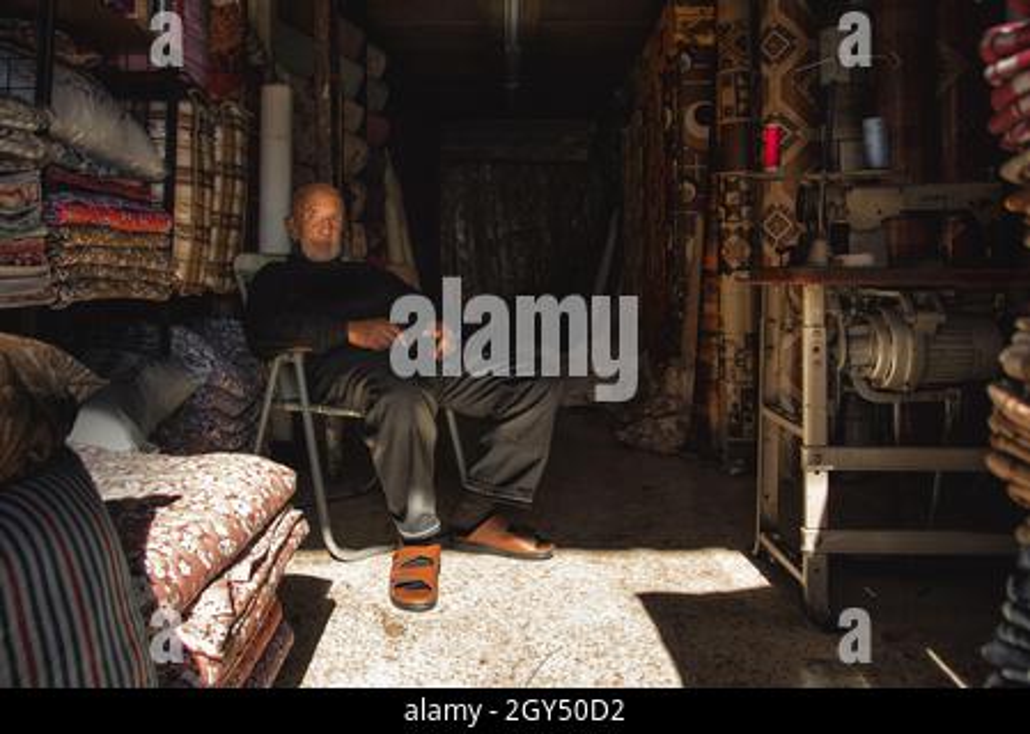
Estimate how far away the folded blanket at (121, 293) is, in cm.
248.6
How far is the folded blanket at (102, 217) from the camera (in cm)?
248.0
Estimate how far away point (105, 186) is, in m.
2.502
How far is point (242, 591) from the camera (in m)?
1.679
